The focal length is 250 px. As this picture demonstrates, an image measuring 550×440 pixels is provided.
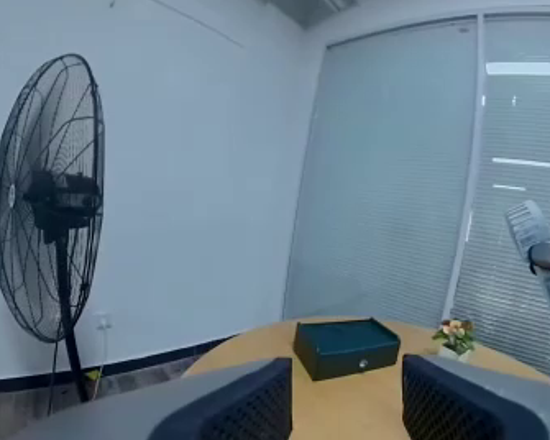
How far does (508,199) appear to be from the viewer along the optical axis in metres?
0.775

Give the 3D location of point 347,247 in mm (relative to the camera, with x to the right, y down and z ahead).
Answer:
(421, 162, 1420)

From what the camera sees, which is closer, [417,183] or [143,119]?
[417,183]

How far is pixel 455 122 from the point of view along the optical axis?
3.198ft

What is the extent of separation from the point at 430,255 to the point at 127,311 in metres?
1.647

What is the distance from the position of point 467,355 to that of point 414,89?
4.414 feet

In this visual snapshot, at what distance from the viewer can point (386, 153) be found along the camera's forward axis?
126.7cm

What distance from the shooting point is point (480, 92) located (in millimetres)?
870

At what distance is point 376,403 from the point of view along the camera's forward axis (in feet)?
1.349

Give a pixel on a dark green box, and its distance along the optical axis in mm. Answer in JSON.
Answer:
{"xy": [347, 347], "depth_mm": 524}

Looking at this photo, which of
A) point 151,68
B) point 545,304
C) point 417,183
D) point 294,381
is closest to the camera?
point 294,381

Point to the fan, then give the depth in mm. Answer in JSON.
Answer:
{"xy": [532, 235], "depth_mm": 165}

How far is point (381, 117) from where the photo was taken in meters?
1.306

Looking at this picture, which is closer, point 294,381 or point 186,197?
point 294,381

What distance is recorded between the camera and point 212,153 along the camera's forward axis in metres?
1.557

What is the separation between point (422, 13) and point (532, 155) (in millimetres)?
1128

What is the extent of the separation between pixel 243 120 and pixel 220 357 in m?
1.474

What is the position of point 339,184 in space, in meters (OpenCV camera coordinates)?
(0.389, -0.224, 1.502)

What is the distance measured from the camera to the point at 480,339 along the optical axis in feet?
2.647
